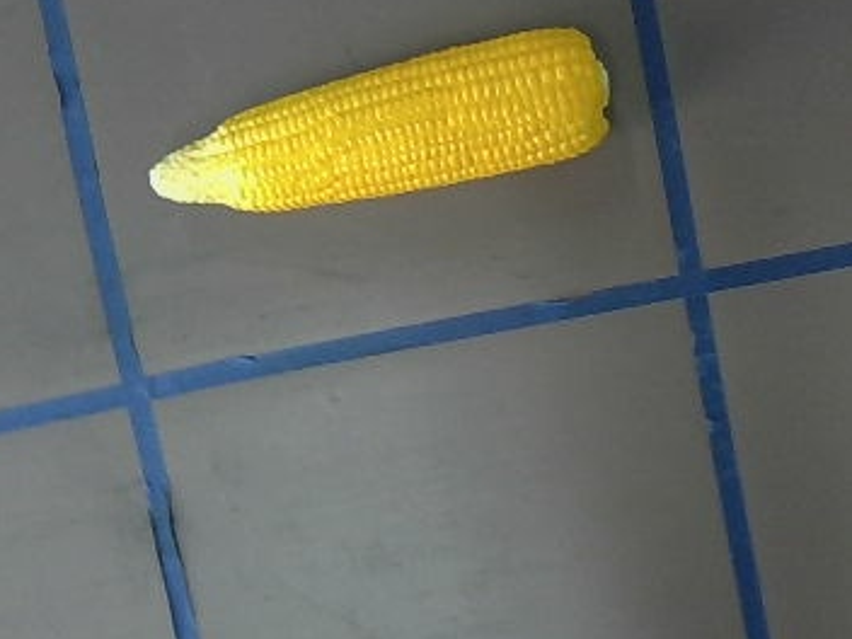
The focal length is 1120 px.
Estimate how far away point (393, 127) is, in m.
0.42
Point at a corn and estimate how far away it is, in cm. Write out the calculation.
Location: (386, 122)
Opposite edges: (151, 187), (611, 81)
Apparent size = √((611 − 151)² + (187 − 81)²) = 472 px
Real size ≈ 18.5 cm
Distance = focal length × real size / apparent size = 1120 × 18.5 / 472 = 43.9 cm
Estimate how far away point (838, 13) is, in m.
0.46
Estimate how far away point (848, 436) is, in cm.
46.8
